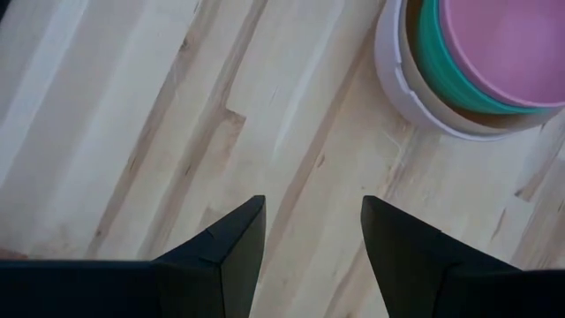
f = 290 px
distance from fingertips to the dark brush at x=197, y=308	no dark brush in this image
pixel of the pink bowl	x=521, y=44
